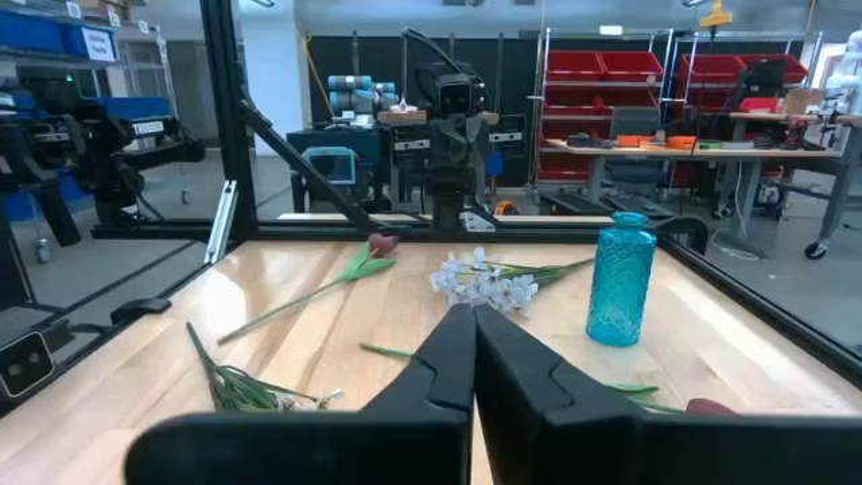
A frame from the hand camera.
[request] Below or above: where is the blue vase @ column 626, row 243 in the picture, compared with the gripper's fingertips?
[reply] Above.
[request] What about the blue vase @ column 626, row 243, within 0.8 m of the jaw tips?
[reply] Yep.
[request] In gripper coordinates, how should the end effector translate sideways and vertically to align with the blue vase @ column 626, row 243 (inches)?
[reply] 7 right, 4 down
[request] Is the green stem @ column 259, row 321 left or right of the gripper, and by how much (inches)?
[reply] 8 left
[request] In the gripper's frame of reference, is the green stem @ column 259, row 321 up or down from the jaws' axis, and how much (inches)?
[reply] 8 down
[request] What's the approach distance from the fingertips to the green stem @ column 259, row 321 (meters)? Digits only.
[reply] 0.33
